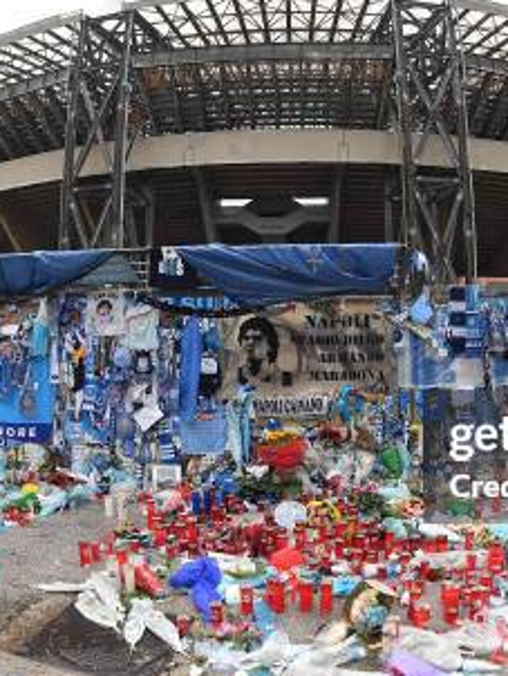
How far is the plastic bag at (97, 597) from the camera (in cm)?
396.6
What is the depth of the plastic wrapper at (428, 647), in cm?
338.7
